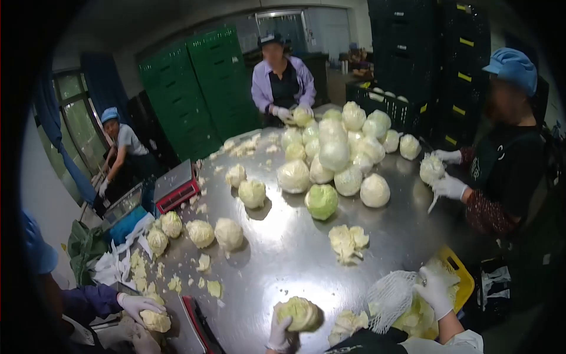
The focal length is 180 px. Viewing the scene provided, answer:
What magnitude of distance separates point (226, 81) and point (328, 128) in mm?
1886

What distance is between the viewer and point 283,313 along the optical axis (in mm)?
371

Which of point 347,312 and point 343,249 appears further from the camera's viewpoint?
point 343,249

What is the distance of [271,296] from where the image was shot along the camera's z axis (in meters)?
0.53

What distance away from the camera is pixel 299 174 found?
2.432 ft

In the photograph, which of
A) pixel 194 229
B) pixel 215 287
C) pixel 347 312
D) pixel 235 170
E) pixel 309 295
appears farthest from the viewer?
pixel 235 170

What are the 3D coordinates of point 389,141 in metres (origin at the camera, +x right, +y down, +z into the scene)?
(0.493, -0.220, 0.914)

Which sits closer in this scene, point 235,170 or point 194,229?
point 194,229

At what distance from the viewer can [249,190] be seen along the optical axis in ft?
2.43

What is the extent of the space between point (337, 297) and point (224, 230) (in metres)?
0.46

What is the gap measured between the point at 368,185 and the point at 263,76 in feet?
3.94

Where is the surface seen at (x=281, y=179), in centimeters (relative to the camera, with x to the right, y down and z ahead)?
(-8.5, -0.7, 76.7)

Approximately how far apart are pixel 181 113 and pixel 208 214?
6.921ft

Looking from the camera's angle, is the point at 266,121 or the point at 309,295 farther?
the point at 266,121

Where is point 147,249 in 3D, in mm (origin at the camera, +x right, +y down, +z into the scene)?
(-957, 419, 758)

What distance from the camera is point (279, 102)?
4.277ft

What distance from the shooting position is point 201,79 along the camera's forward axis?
188.8 cm

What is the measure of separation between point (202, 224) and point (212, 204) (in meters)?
0.22

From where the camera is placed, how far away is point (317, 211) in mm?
651

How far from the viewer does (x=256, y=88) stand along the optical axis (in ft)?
4.34

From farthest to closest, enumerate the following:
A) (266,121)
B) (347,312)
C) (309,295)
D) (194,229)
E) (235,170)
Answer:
(266,121)
(235,170)
(194,229)
(309,295)
(347,312)

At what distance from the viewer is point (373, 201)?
66.1cm

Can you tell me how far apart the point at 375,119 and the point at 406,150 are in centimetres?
24.3
